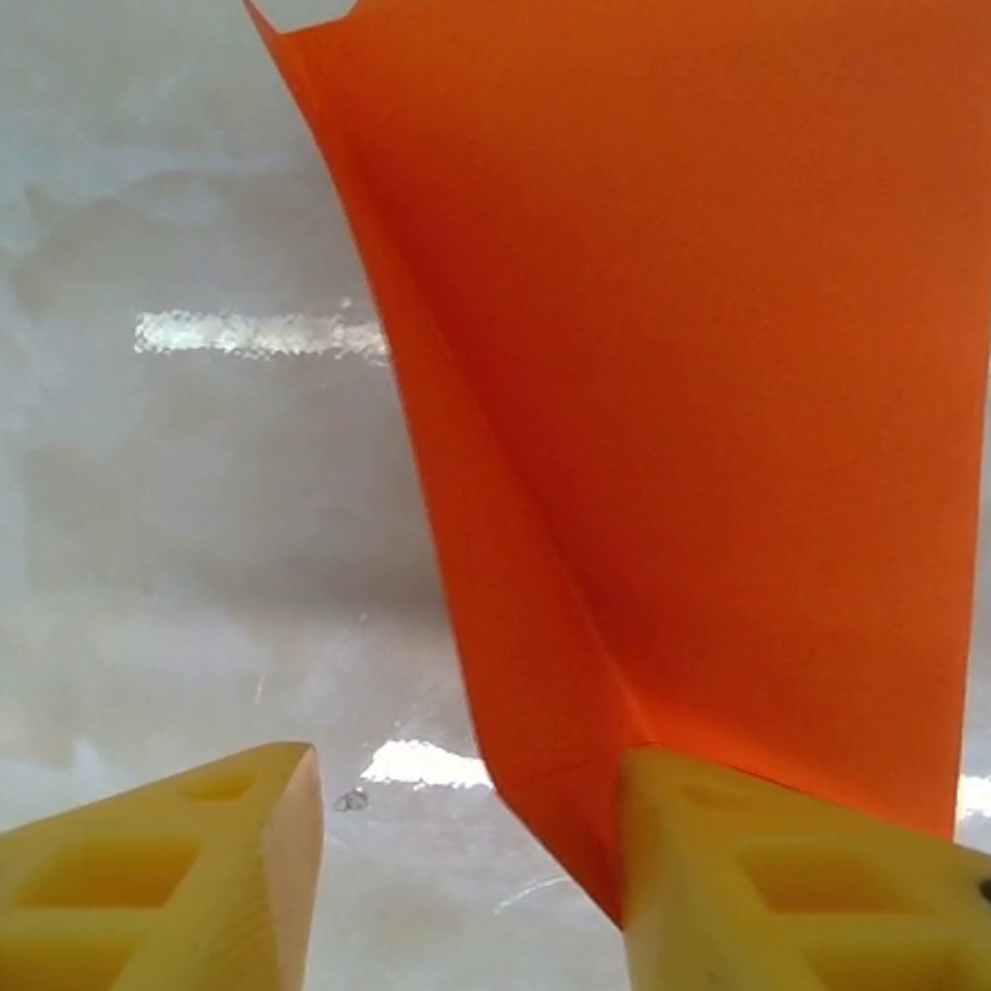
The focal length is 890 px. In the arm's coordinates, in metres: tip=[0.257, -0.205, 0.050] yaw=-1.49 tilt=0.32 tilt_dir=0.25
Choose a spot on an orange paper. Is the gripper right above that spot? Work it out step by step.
Orange paper: at (668, 189)
Where the gripper would land: (482, 672)
Gap right in the image ~ 0.025 m
Gap up in the image ~ 0.067 m
Image right, in the arm's axes = (cos(yaw), sin(yaw)) = (cos(-1.49), sin(-1.49)) = (0.081, -0.997)
Image up, in the arm's axes = (-sin(yaw), cos(yaw)) = (0.997, 0.081)
Move = gap right * image right + gap up * image up = 0.025 * (0.081, -0.997) + 0.067 * (0.997, 0.081) = (0.069, -0.019) m
Goal = tip + move = (0.257, -0.205) + (0.069, -0.019) = (0.326, -0.224) m
Length of the move = sqrt(0.069**2 + (-0.019)**2) = 0.072 m
Lined up (within 0.02 m)? 0.072 >= 0.02, so no
